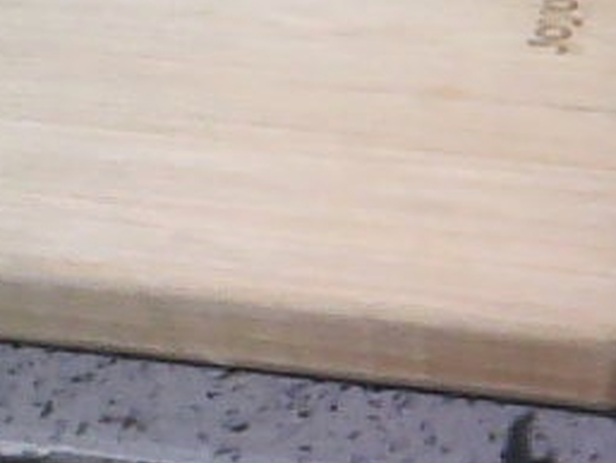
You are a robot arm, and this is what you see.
Is it more than 8 centimeters from the camera to pixel (346, 457)?
[A] Yes
[B] No
Answer: [A]
camera to pixel (29, 293) distance pls
[A] 19.7 centimeters
[B] 12.2 centimeters
Answer: [A]
Camera distance of pixel (377, 32)?
[A] 12.6 centimeters
[B] 25.2 centimeters
Answer: [B]
Estimate the distance that separates pixel (29, 293) and pixel (346, 457).
[A] 9.1 centimeters
[B] 5.9 centimeters
Answer: [B]
Who's closer to the camera, pixel (1, 133) or pixel (173, 447)?
[A] pixel (173, 447)
[B] pixel (1, 133)
Answer: [A]
What's the as-the-crow-flies distance from pixel (360, 29) to pixel (377, 32), in cm?
Answer: 0.4 centimeters.
From this vantage point, how far off is pixel (171, 51)?
[A] 11.7 centimeters
[B] 5.4 centimeters
[C] 25.2 centimeters
Answer: [C]
